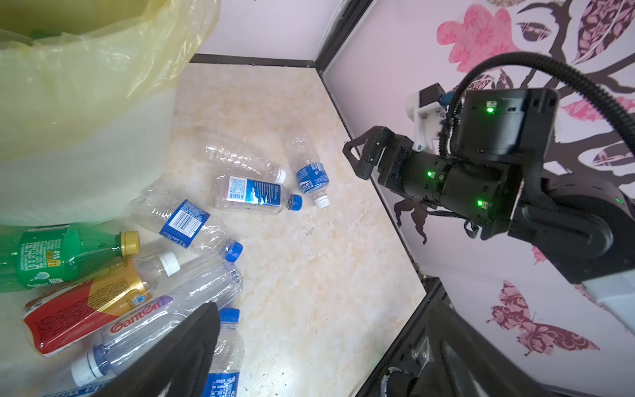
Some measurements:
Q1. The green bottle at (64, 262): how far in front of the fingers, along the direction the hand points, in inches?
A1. Around 4.9 in

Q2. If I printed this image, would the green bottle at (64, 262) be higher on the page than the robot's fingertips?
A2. Yes

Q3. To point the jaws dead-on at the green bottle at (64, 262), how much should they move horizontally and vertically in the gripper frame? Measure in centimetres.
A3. Left 27.7 cm, then down 8.7 cm

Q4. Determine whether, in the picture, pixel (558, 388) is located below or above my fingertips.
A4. Below

